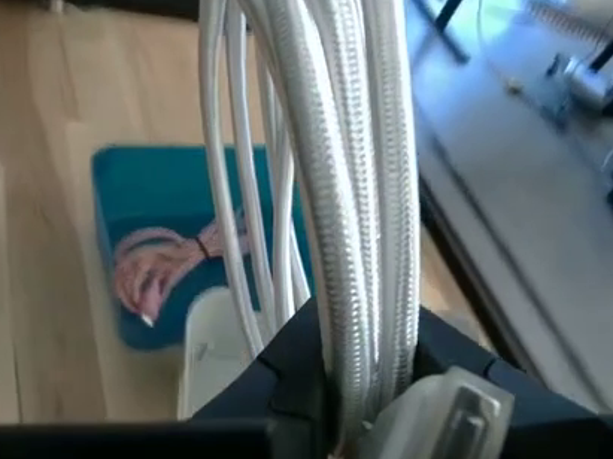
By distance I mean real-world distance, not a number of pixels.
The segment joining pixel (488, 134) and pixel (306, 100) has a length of 2.75 m.
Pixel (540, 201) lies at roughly 2.37 m from the camera.
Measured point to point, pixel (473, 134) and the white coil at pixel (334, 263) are 2.65 m apart.
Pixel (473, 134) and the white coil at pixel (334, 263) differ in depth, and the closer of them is the white coil at pixel (334, 263).
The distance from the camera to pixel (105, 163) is 0.31 m.
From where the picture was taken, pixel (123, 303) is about 0.25 m away.
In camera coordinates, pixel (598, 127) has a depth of 3.18 m.
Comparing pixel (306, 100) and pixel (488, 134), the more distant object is pixel (488, 134).
